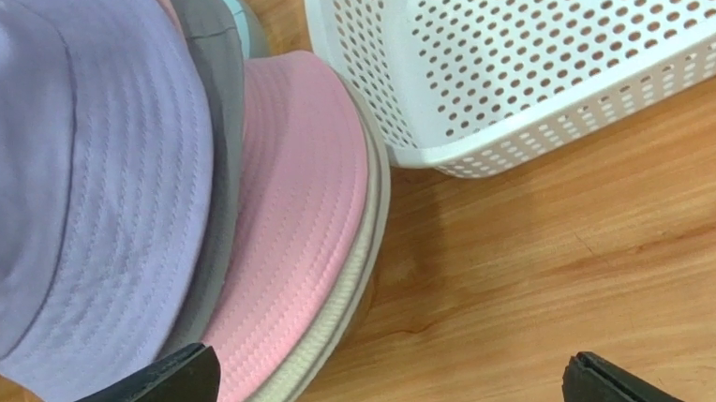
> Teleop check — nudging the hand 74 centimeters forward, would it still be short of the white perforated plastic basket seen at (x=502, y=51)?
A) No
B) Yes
A)
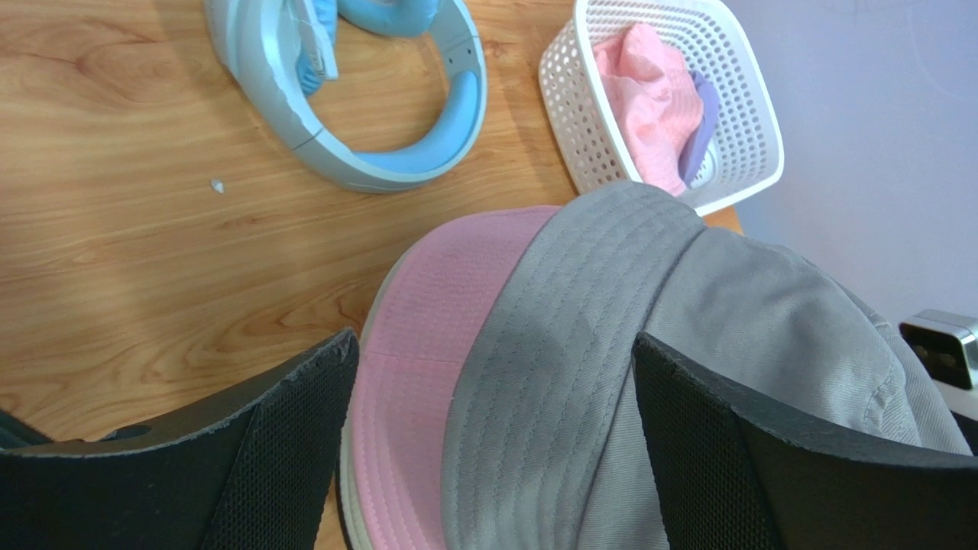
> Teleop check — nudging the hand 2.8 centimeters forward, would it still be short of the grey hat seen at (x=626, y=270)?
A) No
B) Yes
B)
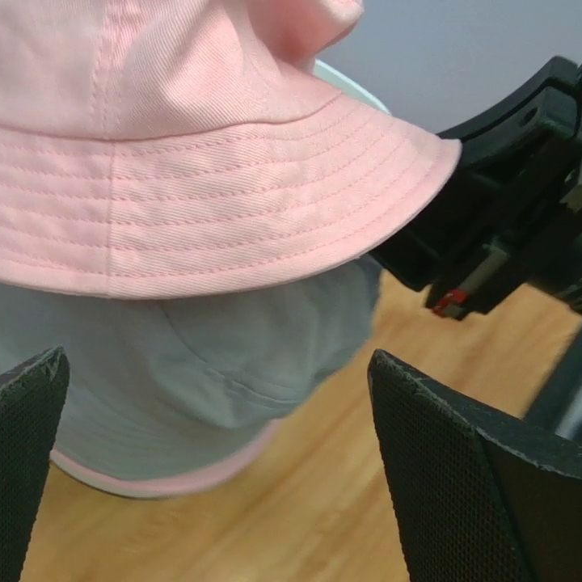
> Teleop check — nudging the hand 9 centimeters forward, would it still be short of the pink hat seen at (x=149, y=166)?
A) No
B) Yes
A)
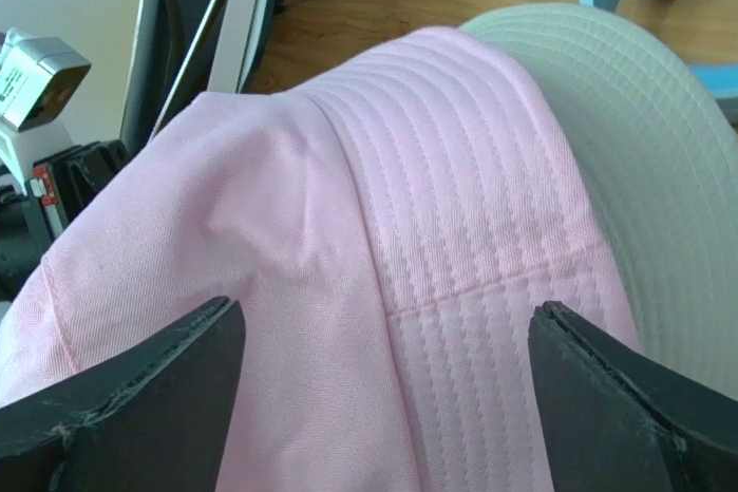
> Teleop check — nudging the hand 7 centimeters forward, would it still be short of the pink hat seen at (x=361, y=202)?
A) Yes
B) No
B)
